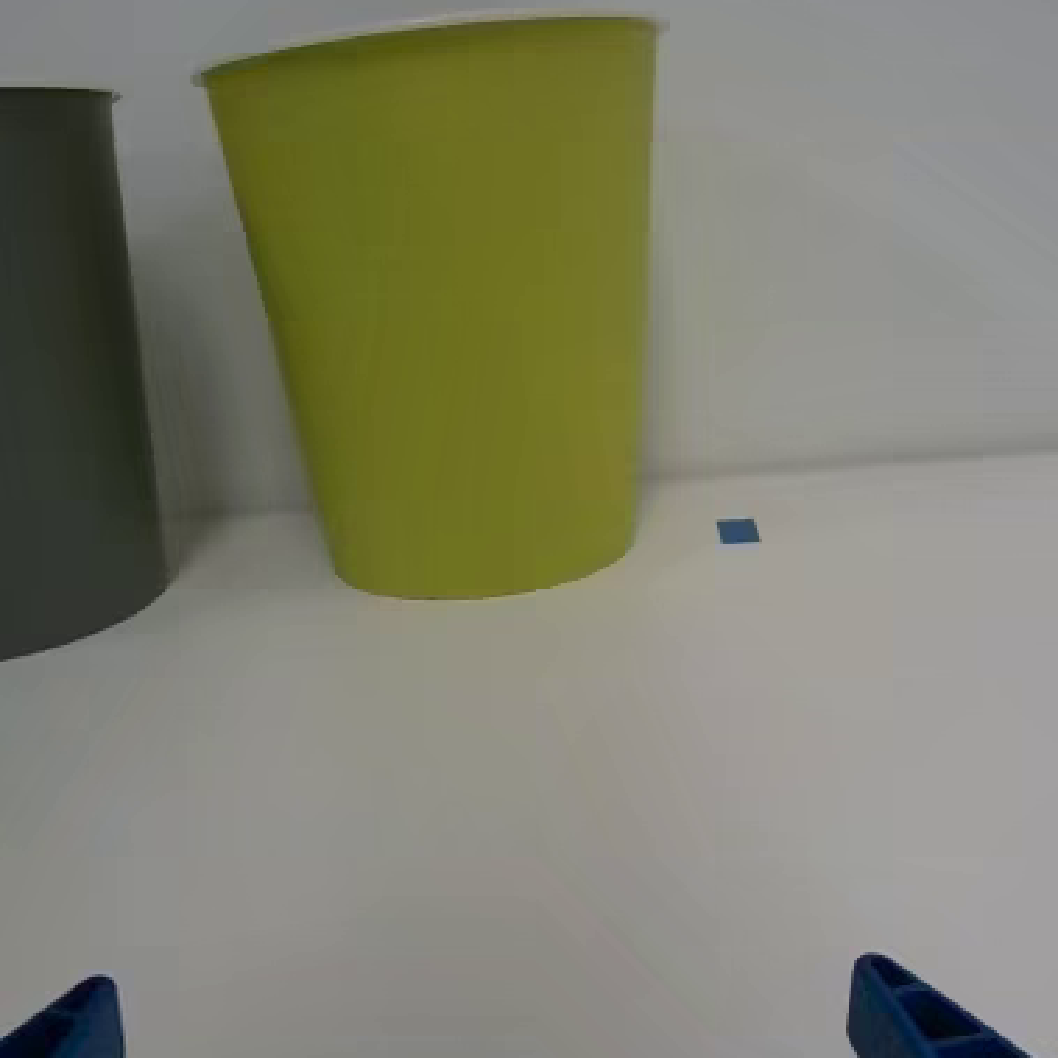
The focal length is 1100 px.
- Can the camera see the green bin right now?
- yes
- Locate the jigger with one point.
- I can't tell, because I don't see any jigger.
